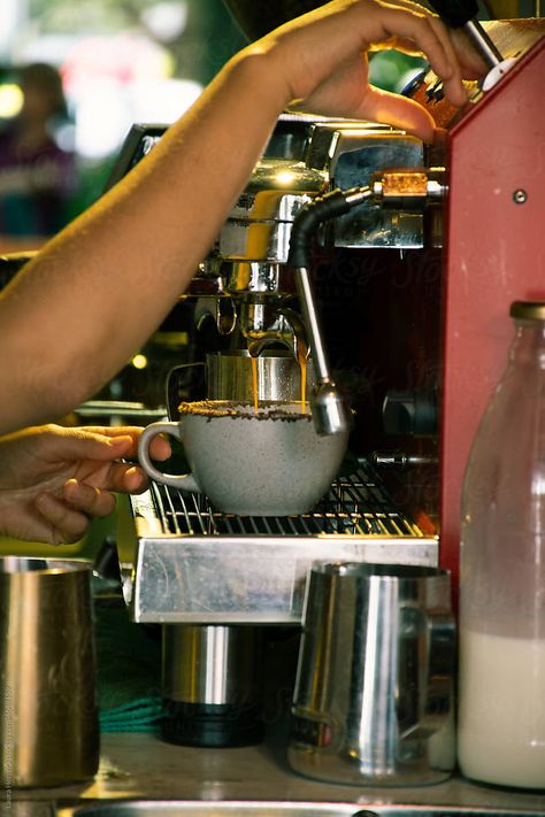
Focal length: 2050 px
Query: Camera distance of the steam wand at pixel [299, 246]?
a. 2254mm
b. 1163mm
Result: b. 1163mm
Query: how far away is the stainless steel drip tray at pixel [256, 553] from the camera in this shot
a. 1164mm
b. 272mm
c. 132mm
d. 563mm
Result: a. 1164mm
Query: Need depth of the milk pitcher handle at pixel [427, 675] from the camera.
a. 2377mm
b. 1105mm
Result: b. 1105mm
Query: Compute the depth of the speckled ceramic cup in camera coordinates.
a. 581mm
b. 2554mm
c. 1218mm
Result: c. 1218mm
